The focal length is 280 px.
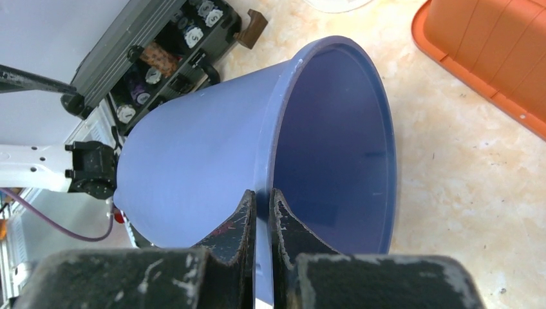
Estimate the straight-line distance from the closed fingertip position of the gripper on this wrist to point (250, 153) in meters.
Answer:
0.025

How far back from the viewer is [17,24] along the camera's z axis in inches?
20.52

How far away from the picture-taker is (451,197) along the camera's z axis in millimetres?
327

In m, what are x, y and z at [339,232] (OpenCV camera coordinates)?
(0.067, 0.077, 0.282)

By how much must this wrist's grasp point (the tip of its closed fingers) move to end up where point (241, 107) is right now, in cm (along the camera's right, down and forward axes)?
(-1.6, -5.1, 2.6)

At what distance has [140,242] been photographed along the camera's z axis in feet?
1.764

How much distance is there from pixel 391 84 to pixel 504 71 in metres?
0.124

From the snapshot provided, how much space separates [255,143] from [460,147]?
0.969 feet

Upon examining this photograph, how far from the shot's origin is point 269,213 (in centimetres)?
10.5

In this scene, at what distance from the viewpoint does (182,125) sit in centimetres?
21.3

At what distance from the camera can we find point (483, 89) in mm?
332

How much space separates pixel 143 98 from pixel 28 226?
54.8cm

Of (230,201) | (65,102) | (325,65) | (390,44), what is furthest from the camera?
(65,102)

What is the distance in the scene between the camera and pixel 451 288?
0.105 ft

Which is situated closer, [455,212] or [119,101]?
[455,212]

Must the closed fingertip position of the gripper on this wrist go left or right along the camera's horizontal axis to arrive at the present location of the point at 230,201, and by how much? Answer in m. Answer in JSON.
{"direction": "left", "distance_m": 0.021}

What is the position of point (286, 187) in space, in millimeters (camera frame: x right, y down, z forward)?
(13, 32, 288)

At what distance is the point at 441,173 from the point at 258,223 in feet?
1.050

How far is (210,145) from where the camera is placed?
0.180 metres

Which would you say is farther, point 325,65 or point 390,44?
point 390,44

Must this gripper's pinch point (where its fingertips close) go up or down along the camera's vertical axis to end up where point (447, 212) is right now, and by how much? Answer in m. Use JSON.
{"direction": "down", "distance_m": 0.045}

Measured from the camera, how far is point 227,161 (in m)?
0.166

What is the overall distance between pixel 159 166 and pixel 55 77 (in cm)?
60.0

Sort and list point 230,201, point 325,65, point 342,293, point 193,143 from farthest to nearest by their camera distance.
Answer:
point 325,65 → point 193,143 → point 230,201 → point 342,293

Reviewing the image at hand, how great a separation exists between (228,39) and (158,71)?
0.505 ft

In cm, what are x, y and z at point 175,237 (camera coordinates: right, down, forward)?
(-7.1, 5.9, 20.1)

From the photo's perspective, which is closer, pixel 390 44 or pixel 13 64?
pixel 390 44
